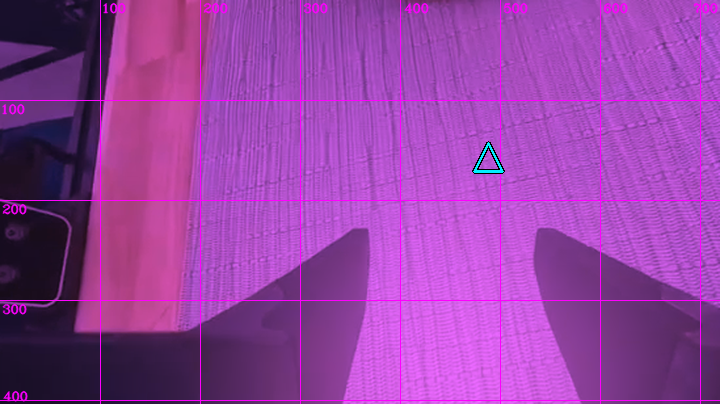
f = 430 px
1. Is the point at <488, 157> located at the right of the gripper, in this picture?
Yep
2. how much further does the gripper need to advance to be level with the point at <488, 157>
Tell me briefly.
Approximately 7.0 centimeters.
